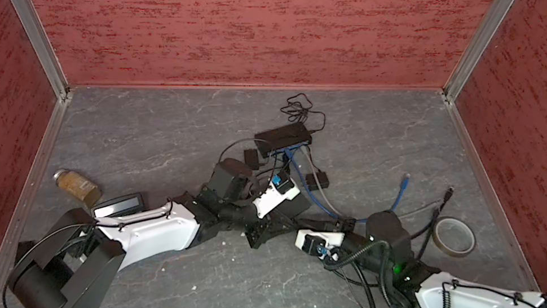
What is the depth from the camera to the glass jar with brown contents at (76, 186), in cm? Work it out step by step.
Opposite edges: (54, 172), (99, 200)
Physical size ~ 12.9 cm
Size in the image = sqrt((99 - 54)**2 + (200 - 172)**2) = 53 px
Focal length ~ 410 px
Depth = focal length * physical size / size in the image = 410 * 12.9 / 53 = 99.8 cm
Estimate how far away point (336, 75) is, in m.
1.246
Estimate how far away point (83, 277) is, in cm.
45.9
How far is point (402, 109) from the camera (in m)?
1.203
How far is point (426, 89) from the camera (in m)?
1.257
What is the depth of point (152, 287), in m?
0.864
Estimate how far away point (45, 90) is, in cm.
119.9
